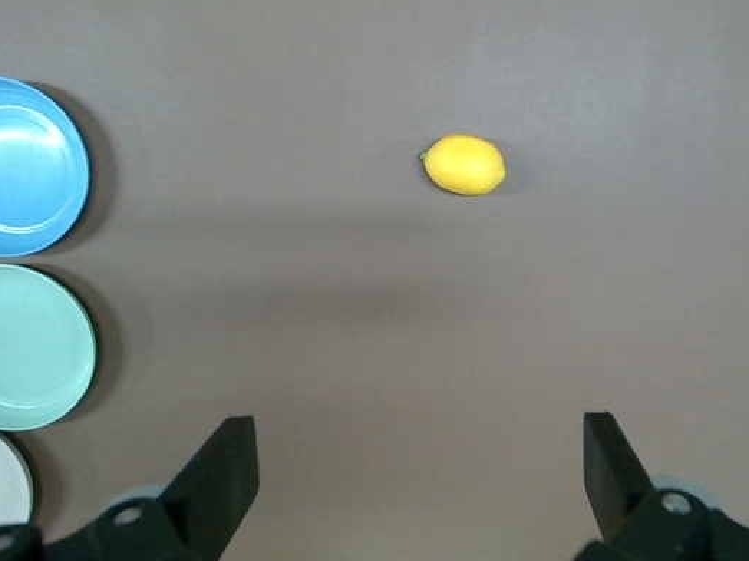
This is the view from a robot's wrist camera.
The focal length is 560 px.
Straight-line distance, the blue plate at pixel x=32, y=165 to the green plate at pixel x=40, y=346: 21.4 centimeters.
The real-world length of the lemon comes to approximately 8.7 centimeters.
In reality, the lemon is 6.2 centimeters wide.
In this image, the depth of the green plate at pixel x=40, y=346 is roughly 65.1 centimeters.
